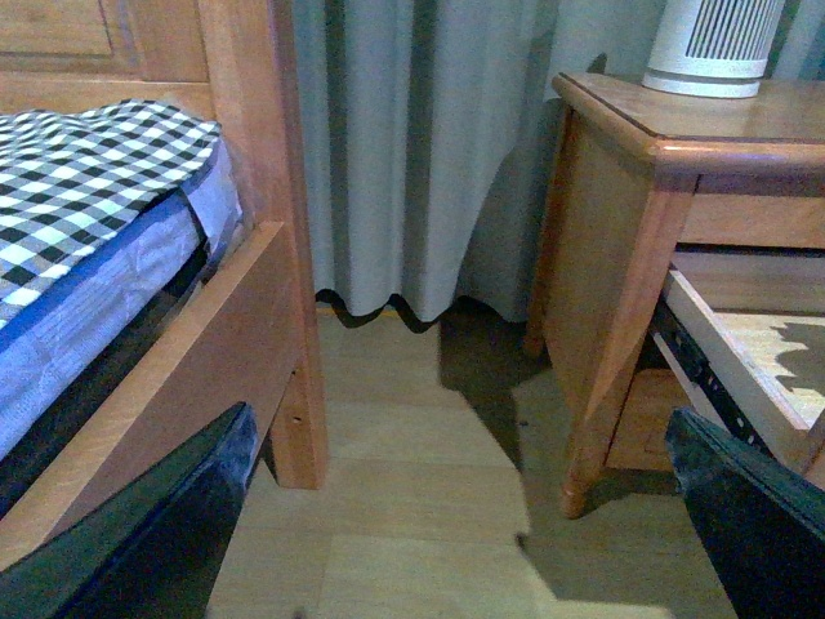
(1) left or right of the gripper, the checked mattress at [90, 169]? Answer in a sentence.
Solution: From the hand's current position, the checked mattress at [90, 169] is to the left.
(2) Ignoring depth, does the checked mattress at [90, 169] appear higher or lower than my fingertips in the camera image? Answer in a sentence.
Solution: In the camera image, the checked mattress at [90, 169] appears higher than the fingertips.
